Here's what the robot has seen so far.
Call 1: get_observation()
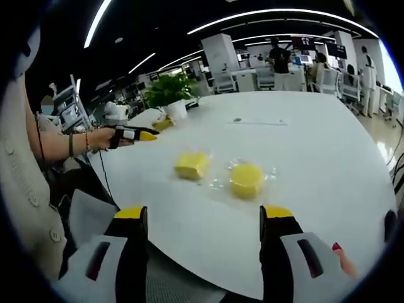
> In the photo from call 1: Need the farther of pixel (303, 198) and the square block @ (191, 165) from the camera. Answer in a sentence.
Checking pixel (303, 198) against the square block @ (191, 165), the farther from the camera turns out to be the square block @ (191, 165).
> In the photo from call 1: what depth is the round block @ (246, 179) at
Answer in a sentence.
The camera is separated from the round block @ (246, 179) by 11.0 inches.
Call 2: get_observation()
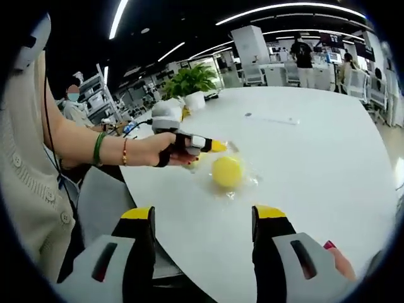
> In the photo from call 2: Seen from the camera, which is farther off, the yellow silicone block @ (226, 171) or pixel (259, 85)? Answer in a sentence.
Of the yellow silicone block @ (226, 171) and pixel (259, 85), the camera is farther from pixel (259, 85).
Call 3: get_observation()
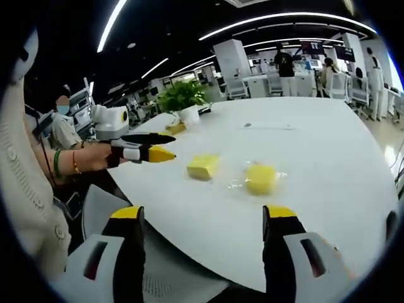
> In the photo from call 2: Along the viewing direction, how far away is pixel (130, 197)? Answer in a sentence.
From the lens, pixel (130, 197) is about 16.8 inches away.
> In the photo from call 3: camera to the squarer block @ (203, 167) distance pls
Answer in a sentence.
The squarer block @ (203, 167) is at a depth of 15.8 inches.
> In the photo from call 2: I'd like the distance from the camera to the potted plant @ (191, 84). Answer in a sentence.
From where the picture was taken, the potted plant @ (191, 84) is about 31.4 inches away.
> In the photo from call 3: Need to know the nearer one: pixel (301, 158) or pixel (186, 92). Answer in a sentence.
Between pixel (301, 158) and pixel (186, 92), the one that comes first in depth is pixel (301, 158).
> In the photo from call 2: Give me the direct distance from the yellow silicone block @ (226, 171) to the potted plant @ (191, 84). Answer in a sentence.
A straight line from the yellow silicone block @ (226, 171) to the potted plant @ (191, 84) would be 27.8 inches long.
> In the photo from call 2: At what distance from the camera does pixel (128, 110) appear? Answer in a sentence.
In camera coordinates, pixel (128, 110) has a depth of 204.6 inches.
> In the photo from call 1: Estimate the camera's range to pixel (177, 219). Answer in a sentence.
Pixel (177, 219) has a depth from the camera of 11.3 inches.
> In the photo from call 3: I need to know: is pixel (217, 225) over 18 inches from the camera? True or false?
false
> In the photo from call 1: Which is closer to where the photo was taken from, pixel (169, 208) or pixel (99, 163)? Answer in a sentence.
Between pixel (169, 208) and pixel (99, 163), the one more in the foreground is pixel (169, 208).
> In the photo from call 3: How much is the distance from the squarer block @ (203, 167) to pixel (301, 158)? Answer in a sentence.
The real-world distance between the squarer block @ (203, 167) and pixel (301, 158) is approximately 12.4 inches.
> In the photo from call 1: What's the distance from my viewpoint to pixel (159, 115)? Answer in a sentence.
The depth of pixel (159, 115) is 47.4 inches.
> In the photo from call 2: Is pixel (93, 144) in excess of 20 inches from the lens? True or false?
false
